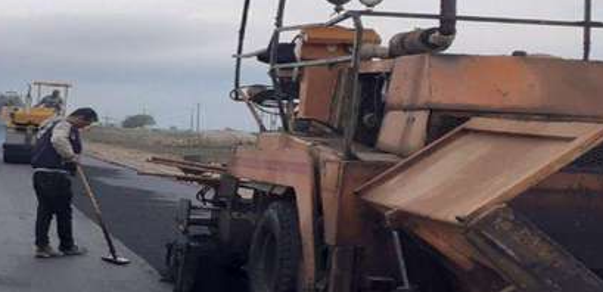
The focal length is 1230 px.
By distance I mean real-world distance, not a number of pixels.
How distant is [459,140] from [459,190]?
86cm

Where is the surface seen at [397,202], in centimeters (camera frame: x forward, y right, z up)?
(625, 49, -29)

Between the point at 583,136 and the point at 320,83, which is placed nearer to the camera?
the point at 583,136

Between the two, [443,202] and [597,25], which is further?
[597,25]

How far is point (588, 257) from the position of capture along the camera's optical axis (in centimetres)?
666

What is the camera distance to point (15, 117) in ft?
130

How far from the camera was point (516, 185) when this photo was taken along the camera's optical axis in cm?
537

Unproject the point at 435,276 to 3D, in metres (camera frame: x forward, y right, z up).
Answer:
(6.83, 0.75, -0.73)

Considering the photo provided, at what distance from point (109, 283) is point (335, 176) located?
13.7 feet

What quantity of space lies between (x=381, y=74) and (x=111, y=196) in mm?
14112

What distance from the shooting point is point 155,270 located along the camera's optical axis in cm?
1171

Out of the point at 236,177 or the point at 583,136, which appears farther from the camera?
the point at 236,177

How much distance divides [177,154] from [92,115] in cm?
3814

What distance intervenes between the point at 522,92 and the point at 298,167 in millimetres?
1633

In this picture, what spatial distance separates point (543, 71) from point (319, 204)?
1.59 m

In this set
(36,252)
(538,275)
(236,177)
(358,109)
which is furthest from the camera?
(36,252)

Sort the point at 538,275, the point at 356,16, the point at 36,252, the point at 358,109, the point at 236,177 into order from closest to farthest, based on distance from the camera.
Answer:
the point at 538,275 < the point at 356,16 < the point at 358,109 < the point at 236,177 < the point at 36,252

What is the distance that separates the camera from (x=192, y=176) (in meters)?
11.7

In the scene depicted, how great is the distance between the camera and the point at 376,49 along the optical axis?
891 centimetres

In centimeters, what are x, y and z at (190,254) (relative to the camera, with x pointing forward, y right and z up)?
(1014, -91, -89)

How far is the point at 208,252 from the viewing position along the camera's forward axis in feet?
33.7

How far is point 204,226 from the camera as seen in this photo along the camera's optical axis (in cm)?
1096

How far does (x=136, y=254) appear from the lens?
510 inches
